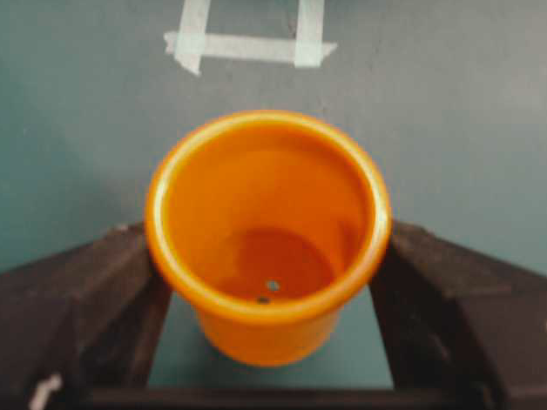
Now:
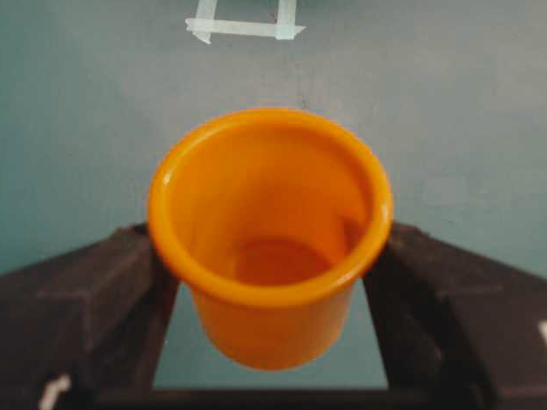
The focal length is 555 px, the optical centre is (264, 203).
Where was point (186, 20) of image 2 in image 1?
[166, 35]
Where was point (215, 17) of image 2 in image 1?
[207, 30]
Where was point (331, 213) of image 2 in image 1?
moved
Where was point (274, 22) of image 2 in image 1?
[292, 37]
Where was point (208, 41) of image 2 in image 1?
[197, 70]
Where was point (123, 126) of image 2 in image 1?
[74, 213]
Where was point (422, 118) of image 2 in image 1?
[507, 197]
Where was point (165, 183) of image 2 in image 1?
moved
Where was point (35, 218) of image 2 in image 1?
out of view
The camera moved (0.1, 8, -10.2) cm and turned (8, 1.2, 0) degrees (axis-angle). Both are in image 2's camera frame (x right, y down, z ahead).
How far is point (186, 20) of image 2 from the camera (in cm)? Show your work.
Same point in image 1: (166, 35)
Lens distortion: small
Corrected for the turn = (166, 35) rotated by (-8, -1.2, 0) degrees = (157, 116)
Disparity in y = 116 - 20 = 96 px
Pixels from centre = 116 - 203 = -87 px
Depth = (focal length * move down - pixels from centre * move ahead) / disparity = (555 * 8 - (-87) * (-10.2)) / 96 = (4440 - 887.4) / 96 = 3552.6 / 96 = 37.0 cm
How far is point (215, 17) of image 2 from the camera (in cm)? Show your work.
Same point in image 1: (207, 30)
Lens distortion: small
Corrected for the turn = (207, 30) rotated by (-8, -1.2, 0) degrees = (197, 112)
Disparity in y = 112 - 17 = 95 px
Pixels from centre = 112 - 203 = -91 px
Depth = (focal length * move down - pixels from centre * move ahead) / disparity = (555 * 8 - (-91) * (-10.2)) / 95 = (4440 - 928.2) / 95 = 3511.8 / 95 = 37.0 cm
